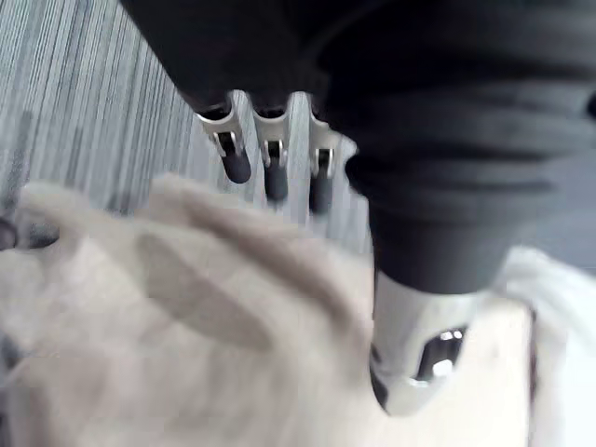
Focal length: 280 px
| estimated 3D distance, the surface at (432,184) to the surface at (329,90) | 0.033 m |
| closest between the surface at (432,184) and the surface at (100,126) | The surface at (432,184) |
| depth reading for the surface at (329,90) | 0.068 m |
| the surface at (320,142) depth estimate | 0.139 m |
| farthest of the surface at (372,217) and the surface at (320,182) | The surface at (320,182) |
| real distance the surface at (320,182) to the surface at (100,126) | 0.614 m |
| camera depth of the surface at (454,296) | 0.069 m |
